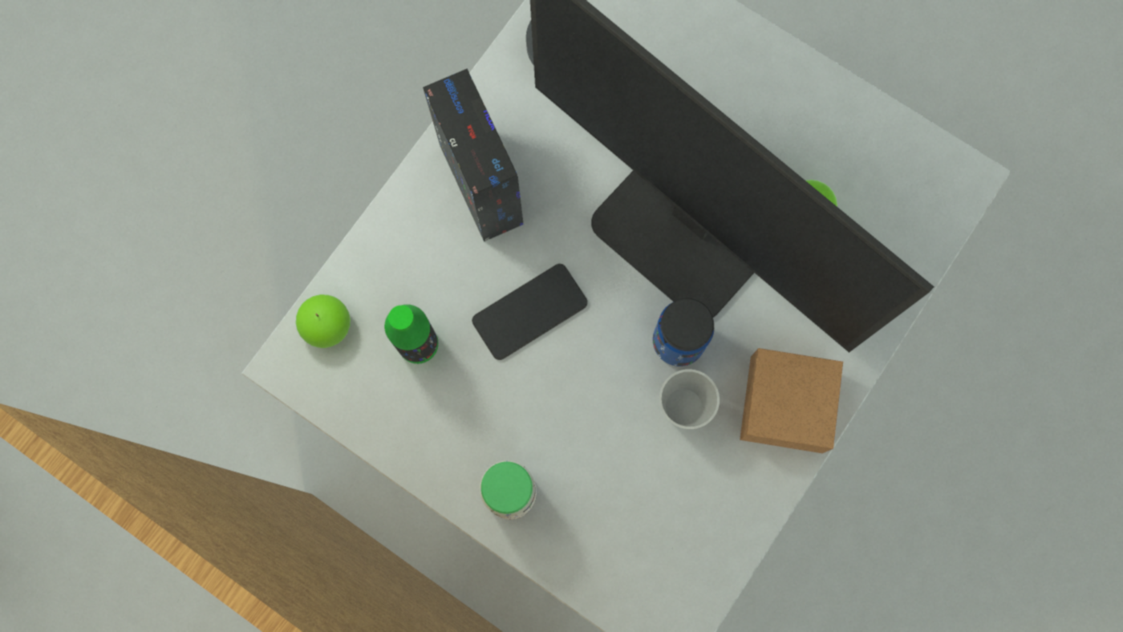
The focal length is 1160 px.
In the depth comparison of the jar at x=508, y=489 and the point at x=897, y=521, the closer one is the jar at x=508, y=489.
The camera's distance to the cup at x=689, y=399 comes out to 1.55 metres.
From where the picture was taken, the bottle at x=411, y=334 is about 1.43 metres away.
Seen from the camera, of the point at x=926, y=285 and the phone at x=529, y=311 the further one is the phone at x=529, y=311.
Looking through the camera, the point at x=597, y=310 is about 1.58 metres away.
The phone at x=529, y=311 and the cup at x=689, y=399 are 0.24 metres apart.
The depth at the point at x=278, y=70 is 2.60 metres.
The direct distance between the bottle at x=411, y=334 and the jar at x=508, y=489 works out to 0.22 metres.
